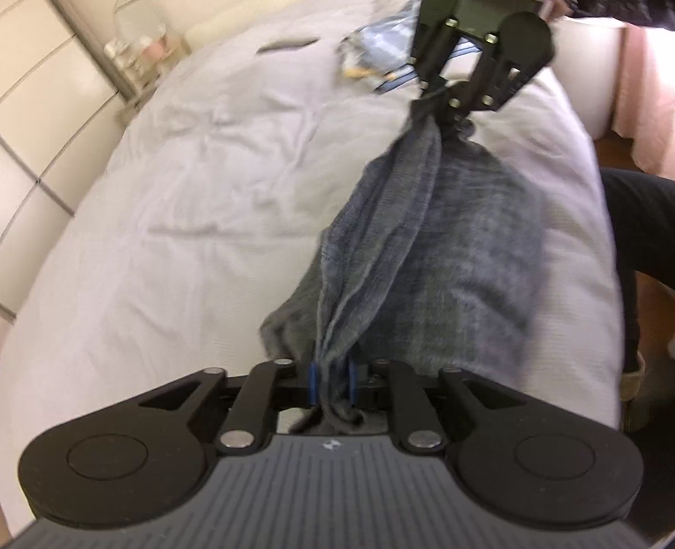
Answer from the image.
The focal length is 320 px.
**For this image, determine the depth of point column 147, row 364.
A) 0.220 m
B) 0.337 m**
B

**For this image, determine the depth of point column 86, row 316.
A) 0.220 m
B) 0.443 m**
B

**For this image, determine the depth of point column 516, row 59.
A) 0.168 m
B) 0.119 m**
A

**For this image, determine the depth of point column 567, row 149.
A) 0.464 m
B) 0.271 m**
B

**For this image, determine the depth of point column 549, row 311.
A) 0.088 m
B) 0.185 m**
B

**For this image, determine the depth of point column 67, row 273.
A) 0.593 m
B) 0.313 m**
A

